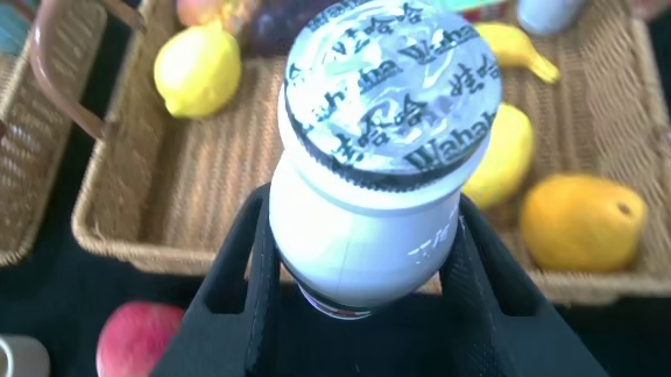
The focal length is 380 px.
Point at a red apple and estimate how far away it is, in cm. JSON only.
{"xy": [142, 325], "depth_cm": 24.1}
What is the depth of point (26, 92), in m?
0.324
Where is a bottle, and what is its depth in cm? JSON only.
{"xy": [391, 93], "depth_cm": 5.6}
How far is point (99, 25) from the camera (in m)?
0.402
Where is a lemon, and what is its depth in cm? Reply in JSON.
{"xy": [197, 62], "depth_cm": 30.5}
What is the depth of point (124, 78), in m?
0.302
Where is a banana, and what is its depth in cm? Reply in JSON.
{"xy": [510, 44], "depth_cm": 31.6}
